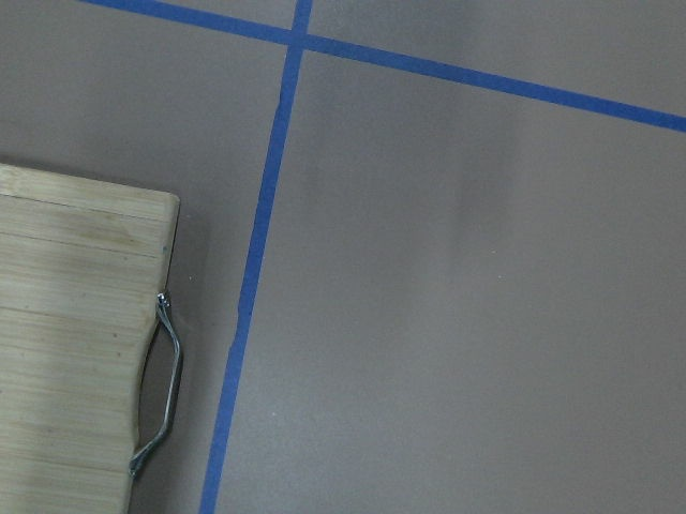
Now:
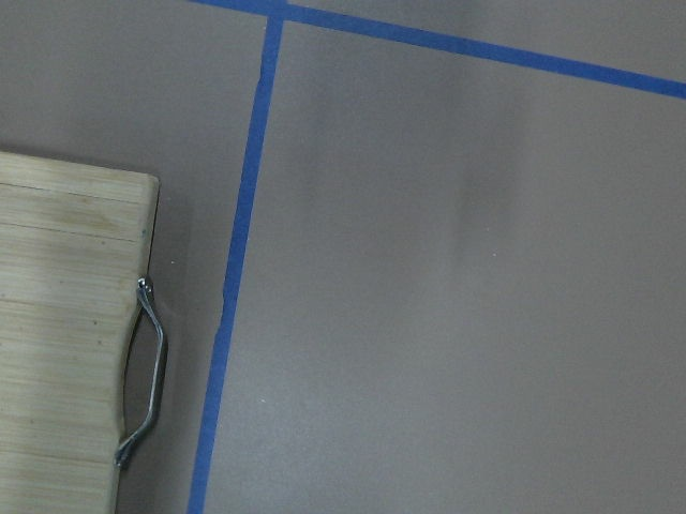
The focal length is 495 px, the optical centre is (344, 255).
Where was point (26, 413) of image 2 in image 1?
[44, 422]
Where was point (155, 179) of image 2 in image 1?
[177, 198]
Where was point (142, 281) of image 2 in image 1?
[161, 295]
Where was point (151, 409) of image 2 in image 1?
[166, 420]
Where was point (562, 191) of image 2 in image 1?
[564, 216]
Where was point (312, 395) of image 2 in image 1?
[321, 409]
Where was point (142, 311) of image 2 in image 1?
[159, 324]
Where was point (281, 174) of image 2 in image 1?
[296, 195]
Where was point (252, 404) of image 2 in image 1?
[263, 416]
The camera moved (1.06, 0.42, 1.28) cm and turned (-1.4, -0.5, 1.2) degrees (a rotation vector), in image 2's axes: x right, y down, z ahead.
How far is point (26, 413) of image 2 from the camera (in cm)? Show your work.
Same point in image 1: (44, 422)
Lens distortion: small
Corrected for the turn = (44, 422) rotated by (1.4, 0.5, -1.2) degrees = (56, 414)
Disparity in x = 56 - 26 = 30 px
Pixels from centre = 56 - 344 = -288 px
Depth = (focal length · move right - pixels from centre · move ahead) / disparity = (495 · 1.06 - (-288) · 1.28) / 30 = (524.7 - (-368.64)) / 30 = 893.34 / 30 = 29.8 cm
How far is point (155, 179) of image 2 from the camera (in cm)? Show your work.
Same point in image 1: (177, 198)
Lens distortion: small
Corrected for the turn = (177, 198) rotated by (1.4, 0.5, -1.2) degrees = (180, 189)
Disparity in x = 180 - 155 = 25 px
Pixels from centre = 180 - 344 = -164 px
Depth = (focal length · move right - pixels from centre · move ahead) / disparity = (495 · 1.06 - (-164) · 1.28) / 25 = (524.7 - (-209.92)) / 25 = 734.62 / 25 = 29.4 cm
